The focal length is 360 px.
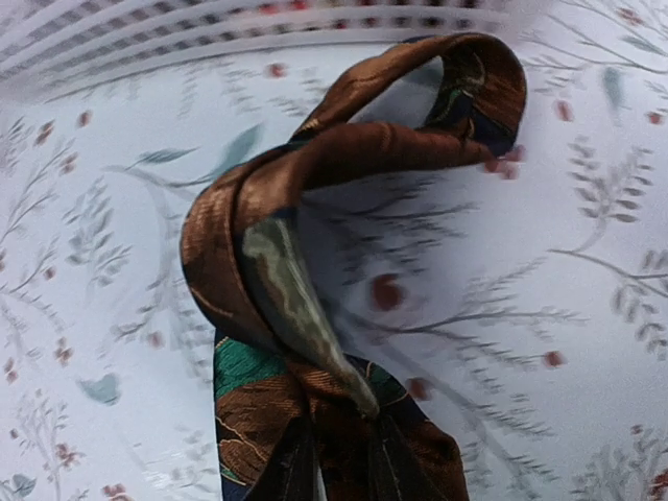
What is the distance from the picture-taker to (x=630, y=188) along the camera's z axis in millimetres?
100

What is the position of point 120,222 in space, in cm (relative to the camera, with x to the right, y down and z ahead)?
(-8.8, -1.0, 12.8)

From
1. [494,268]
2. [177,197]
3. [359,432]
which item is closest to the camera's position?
[359,432]

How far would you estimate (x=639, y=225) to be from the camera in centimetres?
9.6

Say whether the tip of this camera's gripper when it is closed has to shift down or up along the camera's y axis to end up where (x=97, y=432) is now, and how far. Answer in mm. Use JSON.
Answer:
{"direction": "down", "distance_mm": 24}

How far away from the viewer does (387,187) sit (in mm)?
113

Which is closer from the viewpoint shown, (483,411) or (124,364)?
(483,411)

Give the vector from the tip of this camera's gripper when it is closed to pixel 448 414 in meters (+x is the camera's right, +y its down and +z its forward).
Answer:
(0.033, -0.002, 0.003)

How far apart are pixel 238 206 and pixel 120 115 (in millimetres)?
125

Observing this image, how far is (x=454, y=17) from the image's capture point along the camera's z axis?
0.104 metres

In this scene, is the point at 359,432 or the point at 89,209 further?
the point at 89,209

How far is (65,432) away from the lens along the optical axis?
114mm

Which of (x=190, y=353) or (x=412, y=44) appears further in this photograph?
(x=190, y=353)

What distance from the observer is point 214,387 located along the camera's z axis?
0.097 meters

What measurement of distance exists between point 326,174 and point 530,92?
3.55 inches

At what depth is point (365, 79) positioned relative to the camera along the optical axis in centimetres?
8.8

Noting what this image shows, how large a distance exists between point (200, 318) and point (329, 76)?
10.1 centimetres

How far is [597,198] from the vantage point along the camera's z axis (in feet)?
0.332

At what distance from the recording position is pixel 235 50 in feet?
0.435

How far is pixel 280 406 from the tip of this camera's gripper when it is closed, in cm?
2.2

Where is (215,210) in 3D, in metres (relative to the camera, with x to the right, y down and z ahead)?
(-0.024, -0.008, 0.069)

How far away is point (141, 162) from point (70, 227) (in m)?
0.049

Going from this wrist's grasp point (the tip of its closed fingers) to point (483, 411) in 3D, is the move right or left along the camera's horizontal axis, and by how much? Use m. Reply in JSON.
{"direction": "right", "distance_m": 0.044}

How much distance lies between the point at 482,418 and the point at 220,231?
0.091 meters

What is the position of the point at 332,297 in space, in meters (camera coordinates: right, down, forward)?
(-0.001, 0.015, 0.109)

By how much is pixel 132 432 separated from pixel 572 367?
15.9 cm

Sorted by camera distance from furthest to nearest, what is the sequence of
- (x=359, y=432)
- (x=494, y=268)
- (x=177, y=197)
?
(x=177, y=197), (x=494, y=268), (x=359, y=432)
